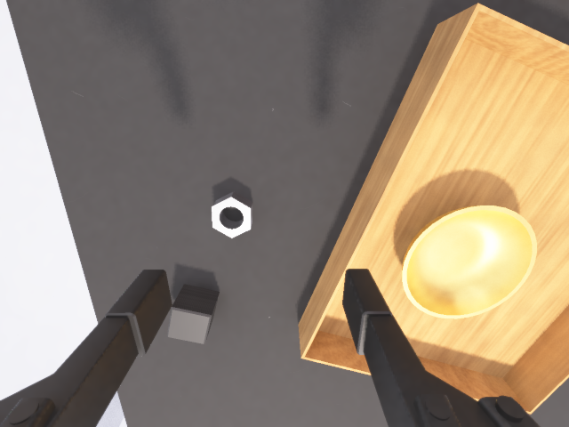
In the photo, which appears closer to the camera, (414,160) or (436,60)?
(436,60)

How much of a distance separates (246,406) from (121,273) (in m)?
0.181

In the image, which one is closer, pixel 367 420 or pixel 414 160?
pixel 414 160

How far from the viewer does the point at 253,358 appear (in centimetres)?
24.5

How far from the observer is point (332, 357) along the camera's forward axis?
208 mm

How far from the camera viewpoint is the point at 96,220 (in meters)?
0.193

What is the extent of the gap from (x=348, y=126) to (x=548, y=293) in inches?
8.50

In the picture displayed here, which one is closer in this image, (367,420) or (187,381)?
(187,381)

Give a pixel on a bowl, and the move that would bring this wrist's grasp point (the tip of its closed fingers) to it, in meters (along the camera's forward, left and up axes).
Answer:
(468,261), offset (0.093, -0.149, -0.006)

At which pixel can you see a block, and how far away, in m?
[192, 314], 0.189 m

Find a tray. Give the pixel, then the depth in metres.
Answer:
[452,165], 0.178 metres

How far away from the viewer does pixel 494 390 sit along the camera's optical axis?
0.773 feet

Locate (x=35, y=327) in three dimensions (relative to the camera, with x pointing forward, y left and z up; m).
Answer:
(1.314, 1.220, -0.559)

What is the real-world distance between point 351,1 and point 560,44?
0.102 metres

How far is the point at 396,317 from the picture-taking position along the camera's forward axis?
0.225 m

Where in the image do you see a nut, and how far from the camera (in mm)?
[229,224], 188 mm

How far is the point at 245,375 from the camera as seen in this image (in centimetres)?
25.3

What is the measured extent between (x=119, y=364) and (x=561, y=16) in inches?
10.46

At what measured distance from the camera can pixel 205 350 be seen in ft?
0.790

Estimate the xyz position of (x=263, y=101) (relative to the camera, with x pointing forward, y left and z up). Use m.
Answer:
(0.165, 0.013, 0.069)

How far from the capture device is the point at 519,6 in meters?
0.149
